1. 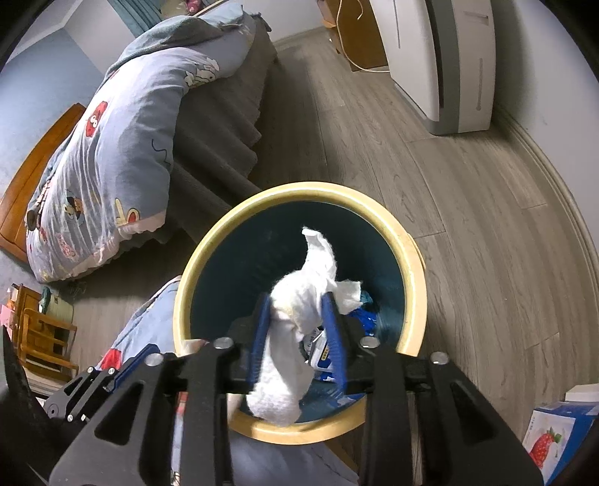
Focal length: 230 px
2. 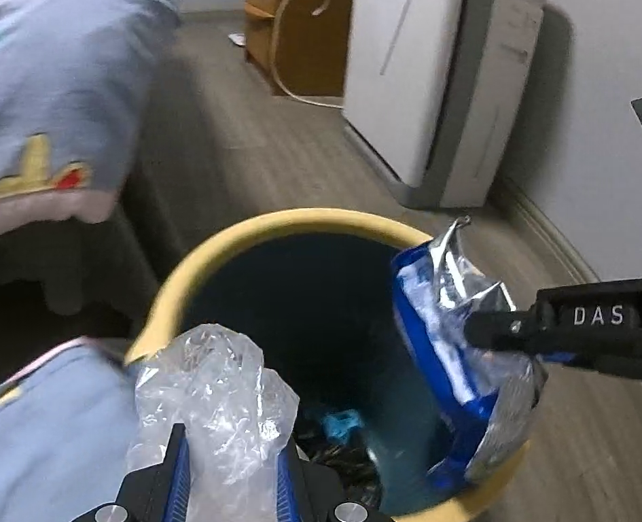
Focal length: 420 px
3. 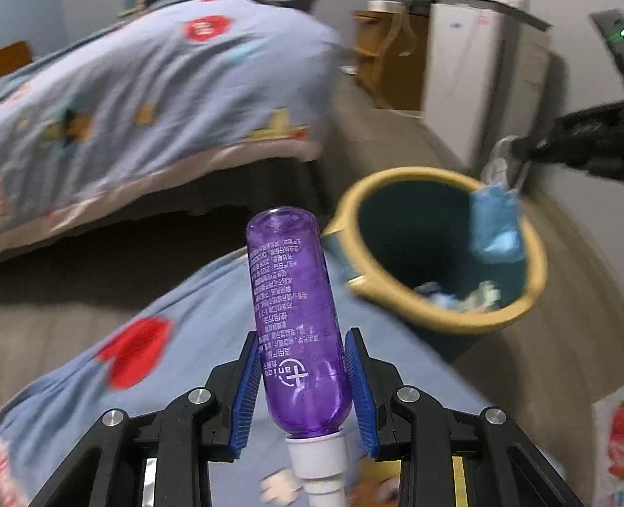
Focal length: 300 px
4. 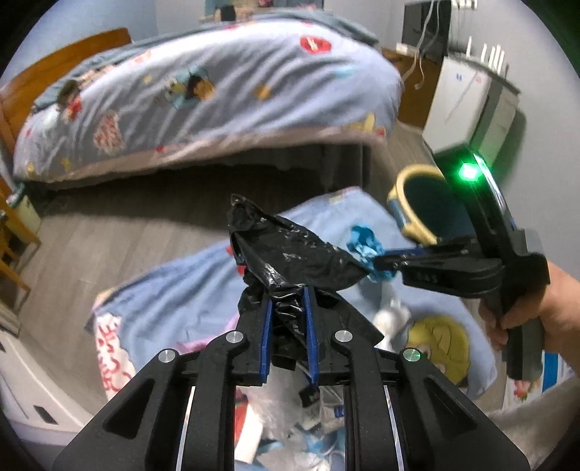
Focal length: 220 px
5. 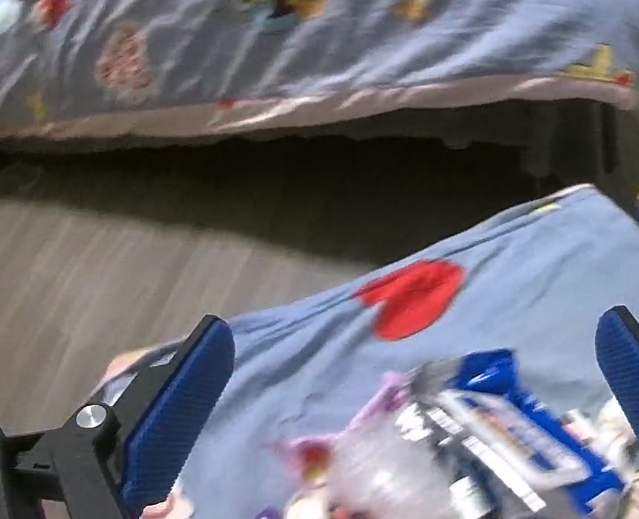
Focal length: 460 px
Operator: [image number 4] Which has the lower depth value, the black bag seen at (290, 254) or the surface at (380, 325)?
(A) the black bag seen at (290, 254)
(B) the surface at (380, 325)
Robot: A
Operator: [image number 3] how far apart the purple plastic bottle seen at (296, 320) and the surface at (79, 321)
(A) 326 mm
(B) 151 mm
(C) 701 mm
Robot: C
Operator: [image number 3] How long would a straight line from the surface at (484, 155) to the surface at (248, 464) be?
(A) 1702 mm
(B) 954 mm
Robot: B
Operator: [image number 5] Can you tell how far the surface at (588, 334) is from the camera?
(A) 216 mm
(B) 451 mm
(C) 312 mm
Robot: C
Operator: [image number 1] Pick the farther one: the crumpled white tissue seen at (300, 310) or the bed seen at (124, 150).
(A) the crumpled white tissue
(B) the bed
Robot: B
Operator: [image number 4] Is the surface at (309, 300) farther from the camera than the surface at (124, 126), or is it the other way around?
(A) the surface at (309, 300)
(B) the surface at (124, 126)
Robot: B
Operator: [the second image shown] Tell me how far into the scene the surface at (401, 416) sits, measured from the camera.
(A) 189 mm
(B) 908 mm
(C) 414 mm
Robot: C
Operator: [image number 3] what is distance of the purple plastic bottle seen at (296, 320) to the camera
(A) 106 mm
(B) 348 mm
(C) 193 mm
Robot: A
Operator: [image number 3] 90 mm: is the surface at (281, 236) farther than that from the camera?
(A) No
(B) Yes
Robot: B
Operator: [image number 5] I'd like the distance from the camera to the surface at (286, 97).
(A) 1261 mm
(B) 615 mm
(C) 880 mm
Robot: B
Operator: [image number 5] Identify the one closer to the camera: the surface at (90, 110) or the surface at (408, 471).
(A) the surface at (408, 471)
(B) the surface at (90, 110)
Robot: A
